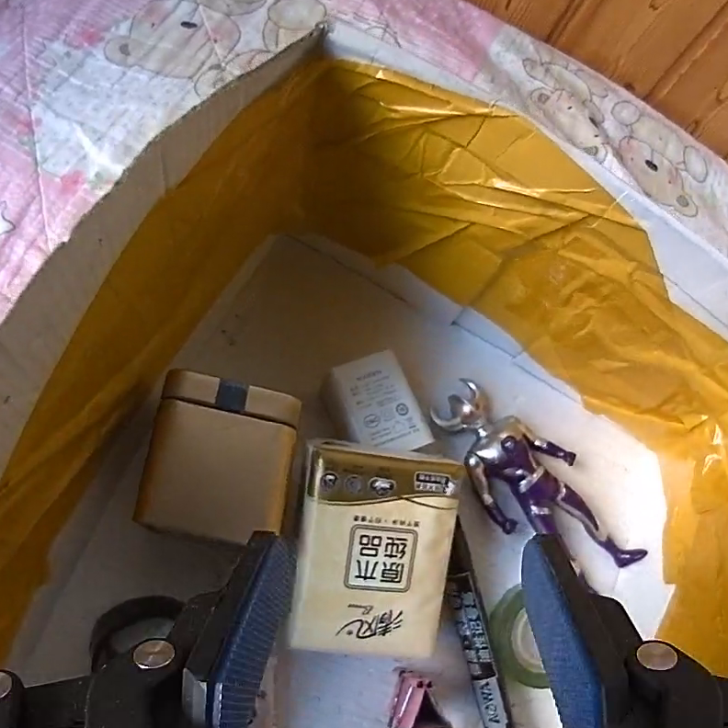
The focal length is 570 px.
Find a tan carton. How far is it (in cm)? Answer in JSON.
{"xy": [216, 460], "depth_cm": 16.9}
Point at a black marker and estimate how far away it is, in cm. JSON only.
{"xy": [487, 672], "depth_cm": 20.4}
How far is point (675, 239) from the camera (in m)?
0.164
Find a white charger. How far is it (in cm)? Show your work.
Location: (375, 405)
Opposite edges: (342, 422), (413, 393)
Apparent size = √((413 − 342)² + (422 − 393)²) = 77 px
Actual size ≈ 3.0 cm
Distance = focal length × actual size ÷ apparent size = 570 × 3.0 ÷ 77 = 22.2 cm
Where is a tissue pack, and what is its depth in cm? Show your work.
Location: (375, 552)
Opposite edges: (300, 543), (447, 559)
Apparent size = √((447 − 300)² + (559 − 543)²) = 148 px
Actual size ≈ 5.0 cm
Distance = focal length × actual size ÷ apparent size = 570 × 5.0 ÷ 148 = 19.3 cm
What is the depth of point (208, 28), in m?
0.283
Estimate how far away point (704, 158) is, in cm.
37.2
